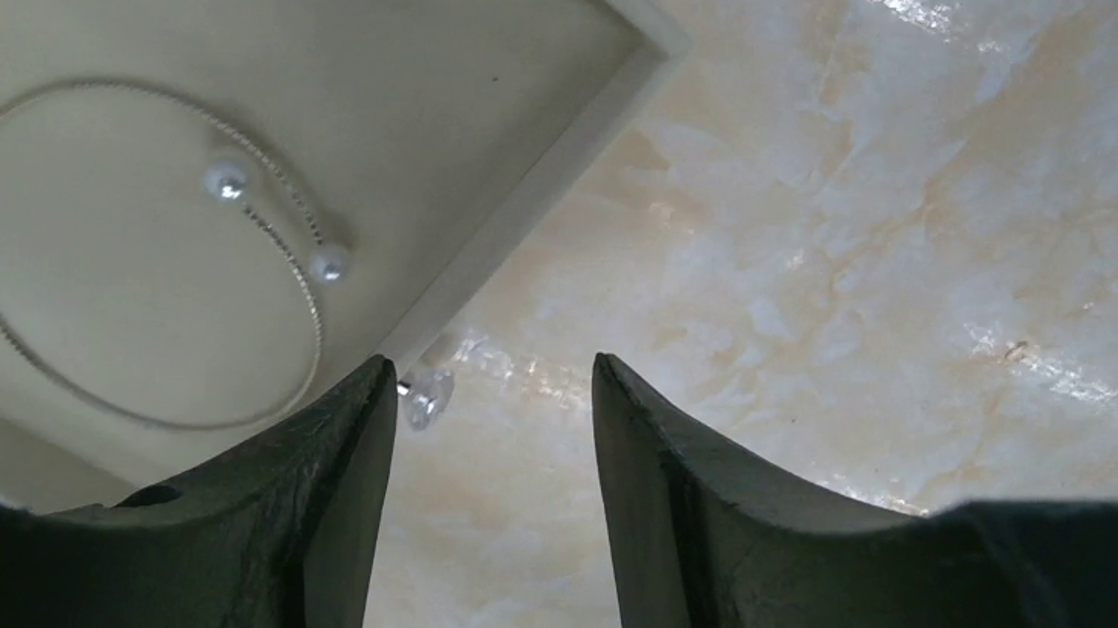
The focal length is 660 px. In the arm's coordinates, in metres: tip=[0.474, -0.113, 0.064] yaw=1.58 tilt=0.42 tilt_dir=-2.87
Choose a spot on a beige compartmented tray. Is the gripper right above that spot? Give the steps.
Beige compartmented tray: pixel (436, 51)
Where the gripper would land: (512, 286)
Offset right in the picture ≈ -0.017 m
Offset up in the picture ≈ 0.063 m
Picture right, in the arm's axes = (cos(yaw), sin(yaw)) = (cos(1.58), sin(1.58)) = (-0.009, 1.000)
Picture up, in the arm's axes = (-sin(yaw), cos(yaw)) = (-1.000, -0.009)
Move = offset right * picture right + offset up * picture up = -0.017 * (-0.009, 1.000) + 0.063 * (-1.000, -0.009) = (-0.063, -0.018) m
Goal = tip + move = (0.474, -0.113) + (-0.063, -0.018) = (0.411, -0.131) m
Distance to move = sqrt((-0.063)^2 + (-0.018)^2) = 0.066 m
Lined up (within 0.02 m)? 0.066 >= 0.02, so no
